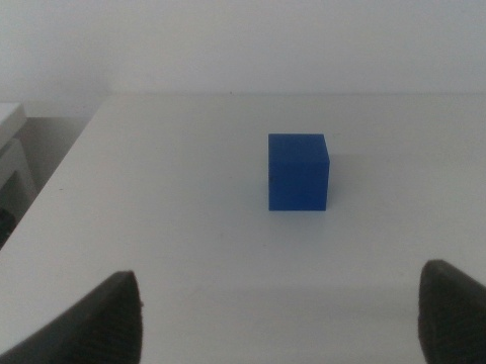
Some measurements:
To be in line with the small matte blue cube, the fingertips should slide 2 centimeters right.
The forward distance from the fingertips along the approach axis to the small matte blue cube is 25 centimeters.
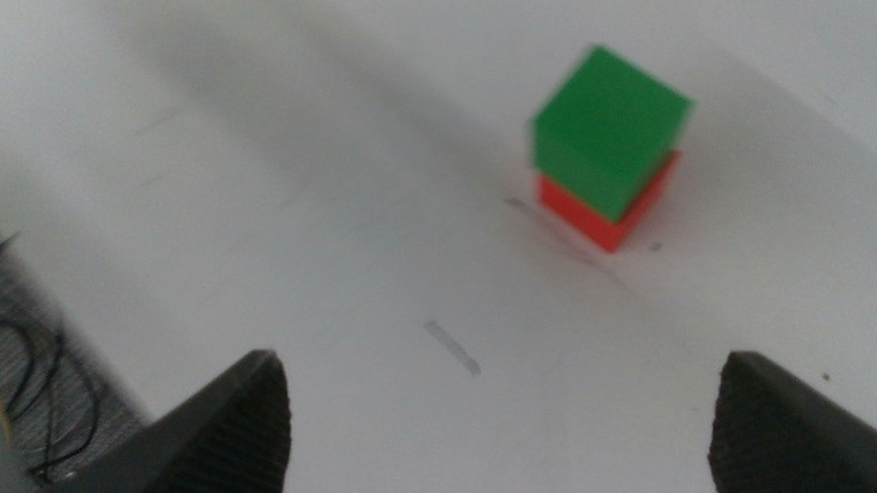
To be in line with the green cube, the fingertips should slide 6 centimeters right.
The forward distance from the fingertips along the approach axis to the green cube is 21 centimeters.
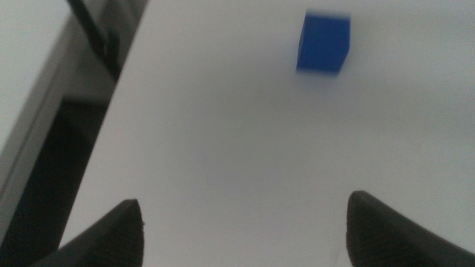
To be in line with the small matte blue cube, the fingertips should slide 8 centimeters right.
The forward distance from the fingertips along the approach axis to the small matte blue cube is 25 centimeters.
